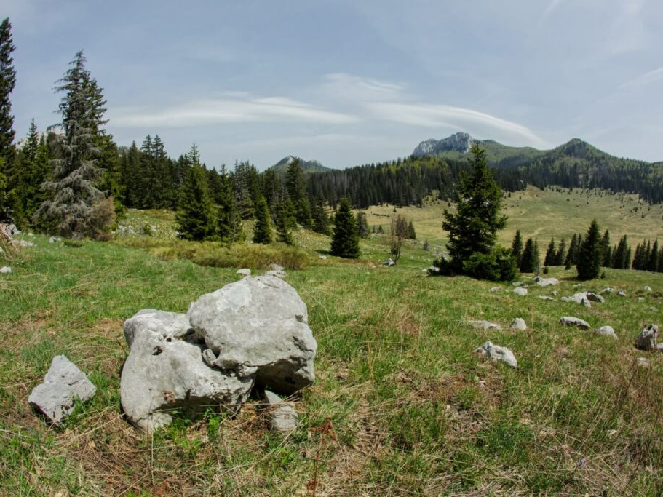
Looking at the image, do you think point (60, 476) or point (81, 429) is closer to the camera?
point (60, 476)

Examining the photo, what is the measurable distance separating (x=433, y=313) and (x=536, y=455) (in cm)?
503

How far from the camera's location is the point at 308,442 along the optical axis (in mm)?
3759

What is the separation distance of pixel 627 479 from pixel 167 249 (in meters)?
18.8

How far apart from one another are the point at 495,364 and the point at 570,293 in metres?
17.1

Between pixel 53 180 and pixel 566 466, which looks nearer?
pixel 566 466

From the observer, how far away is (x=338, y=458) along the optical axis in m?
3.66

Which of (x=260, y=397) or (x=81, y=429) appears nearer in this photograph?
(x=81, y=429)

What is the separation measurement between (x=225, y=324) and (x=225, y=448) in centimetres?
121

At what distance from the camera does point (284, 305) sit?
175 inches

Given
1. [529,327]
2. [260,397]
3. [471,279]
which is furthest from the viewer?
[471,279]

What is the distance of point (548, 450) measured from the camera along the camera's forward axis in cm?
395

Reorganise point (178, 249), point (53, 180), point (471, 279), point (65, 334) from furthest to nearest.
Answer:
point (53, 180)
point (471, 279)
point (178, 249)
point (65, 334)

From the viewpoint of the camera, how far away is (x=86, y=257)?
12398mm

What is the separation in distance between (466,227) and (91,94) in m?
33.0

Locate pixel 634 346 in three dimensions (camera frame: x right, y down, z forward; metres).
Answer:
(7.10, 2.31, 8.72)

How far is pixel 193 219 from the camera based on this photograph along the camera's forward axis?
41730 mm

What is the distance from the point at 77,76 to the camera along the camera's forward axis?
29527mm

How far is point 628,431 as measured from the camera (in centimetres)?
437

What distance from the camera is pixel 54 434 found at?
3.44 meters

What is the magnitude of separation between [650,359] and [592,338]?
2009mm

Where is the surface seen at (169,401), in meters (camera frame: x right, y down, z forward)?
(-1.65, 1.55, 3.67)

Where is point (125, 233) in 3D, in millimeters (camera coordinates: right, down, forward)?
(-25805, -1906, 45110)
